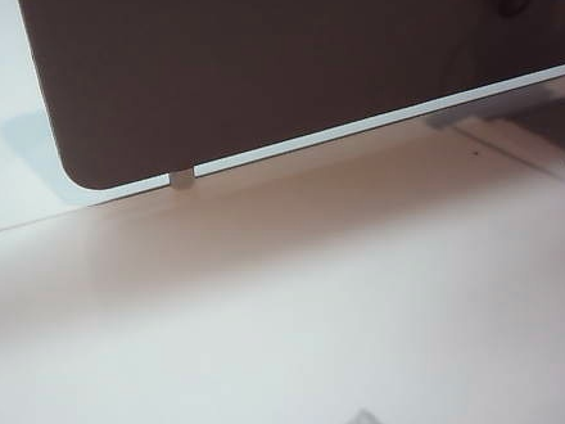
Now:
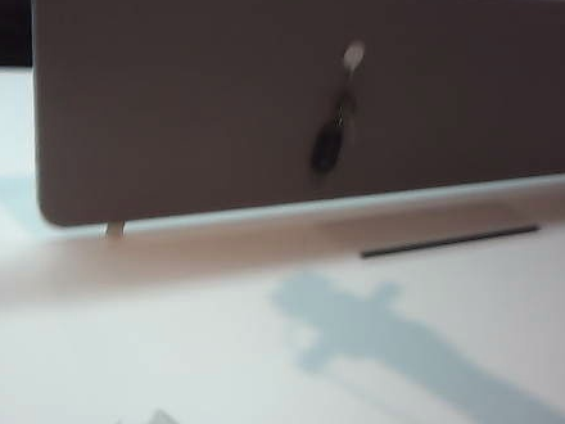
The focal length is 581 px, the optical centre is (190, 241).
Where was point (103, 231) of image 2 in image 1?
[166, 179]
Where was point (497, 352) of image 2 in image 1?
out of view
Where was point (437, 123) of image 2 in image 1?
out of view
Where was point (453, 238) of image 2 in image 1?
out of view
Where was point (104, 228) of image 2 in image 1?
[166, 176]
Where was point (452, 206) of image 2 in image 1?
out of view
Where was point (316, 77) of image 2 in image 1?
out of view
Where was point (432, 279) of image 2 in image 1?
out of view
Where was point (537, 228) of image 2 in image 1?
out of view
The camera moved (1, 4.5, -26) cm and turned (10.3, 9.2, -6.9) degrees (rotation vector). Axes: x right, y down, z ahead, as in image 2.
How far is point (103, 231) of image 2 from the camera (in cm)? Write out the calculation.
Match in image 1: (166, 179)
Lens distortion: small
With the camera's turn undone = (166, 179) rotated by (-10.3, -9.2, 6.9) degrees = (73, 275)
Disparity in y = 275 - 231 = 44 px
Pixels from centre = 275 - 241 = 34 px
Depth = (focal length * move down - pixels from centre * move ahead) / disparity = (581 * 4.5 - 34 * (-26)) / 44 = (2614.5 - (-884)) / 44 = 3498.5 / 44 = 79.5 cm
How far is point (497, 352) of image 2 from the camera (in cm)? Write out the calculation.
Match in image 1: out of view, so can't triangulate
Depth ~ 67.2 cm
